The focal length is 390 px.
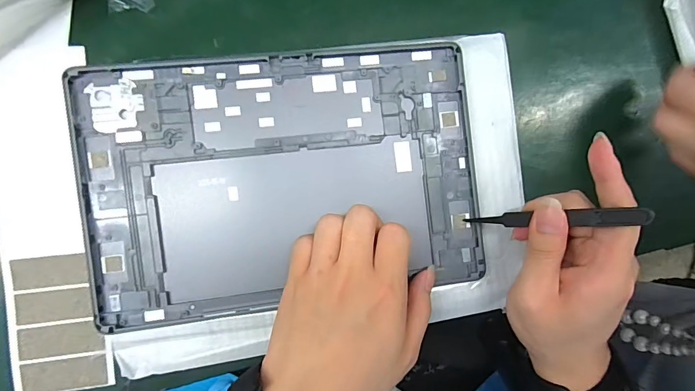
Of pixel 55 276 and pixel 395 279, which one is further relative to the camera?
pixel 55 276

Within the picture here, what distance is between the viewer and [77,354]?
0.26 meters

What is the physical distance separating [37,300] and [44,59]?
0.510 feet

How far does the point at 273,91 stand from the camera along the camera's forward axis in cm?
27.3

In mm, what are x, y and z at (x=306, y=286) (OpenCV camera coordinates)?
(-23, 53, 232)

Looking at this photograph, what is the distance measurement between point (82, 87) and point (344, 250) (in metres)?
0.19

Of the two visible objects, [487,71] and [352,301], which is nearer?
[352,301]

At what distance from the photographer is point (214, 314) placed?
0.867 ft

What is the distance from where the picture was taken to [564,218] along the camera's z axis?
0.694 ft

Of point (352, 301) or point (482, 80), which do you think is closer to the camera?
point (352, 301)

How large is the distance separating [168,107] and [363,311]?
0.18m

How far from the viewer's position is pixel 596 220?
0.20 meters

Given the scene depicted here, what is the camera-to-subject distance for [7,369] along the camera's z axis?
10.30 inches

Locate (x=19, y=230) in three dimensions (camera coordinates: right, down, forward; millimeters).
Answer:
(-206, 22, 271)

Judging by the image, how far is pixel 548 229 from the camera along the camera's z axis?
215 millimetres

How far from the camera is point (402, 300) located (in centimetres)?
22.4

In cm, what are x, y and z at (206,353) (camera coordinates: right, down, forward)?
(-9.1, 10.4, 26.5)

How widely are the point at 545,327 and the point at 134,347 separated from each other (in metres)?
0.26

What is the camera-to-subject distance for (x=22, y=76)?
27.5cm

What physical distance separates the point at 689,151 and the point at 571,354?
5.88 inches

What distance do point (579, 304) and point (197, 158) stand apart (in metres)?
0.25
